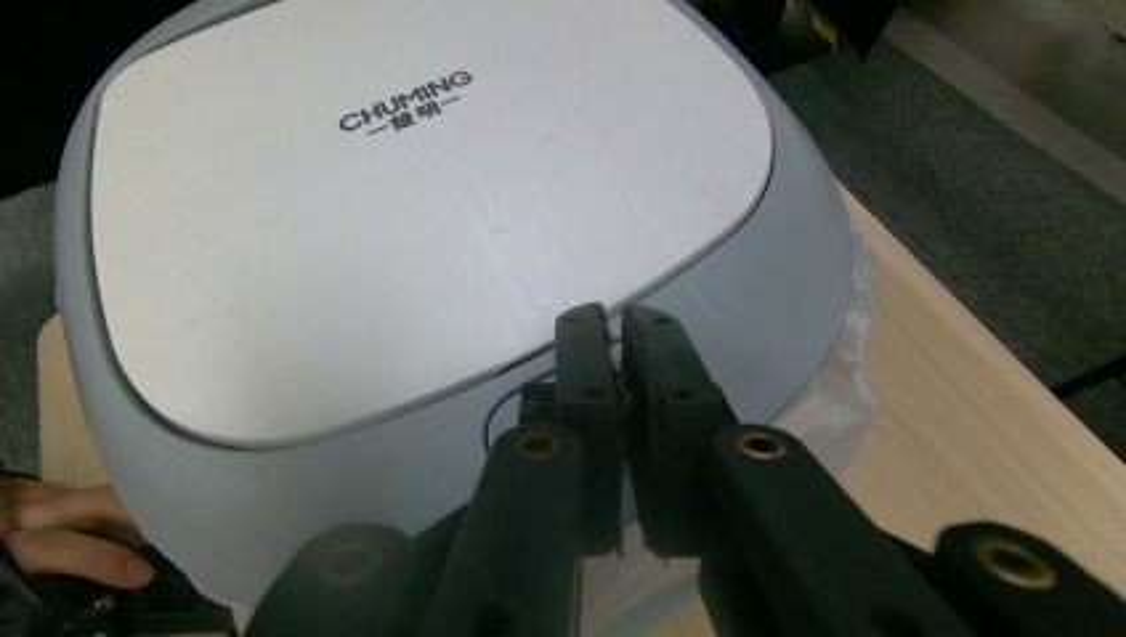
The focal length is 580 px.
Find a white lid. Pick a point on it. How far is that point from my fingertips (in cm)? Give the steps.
Where the fingertips would meet: pixel (607, 351), depth ≈ 11.2 cm
White lid: pixel (341, 258), depth ≈ 11.7 cm
Forward = object depth - fingertip depth = 11.7 - 11.2 = 0.5 cm
Right of the fingertips ≈ -5.3 cm
Down from the fingertips ≈ -1.8 cm
Straight-line distance = √(forward² + right² + down²) = √(0.5² + (-5.3)² + (-1.8)²) = 5.6 cm
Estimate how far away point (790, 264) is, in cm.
12.9
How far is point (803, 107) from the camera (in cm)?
139.2
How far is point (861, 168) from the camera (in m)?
1.290
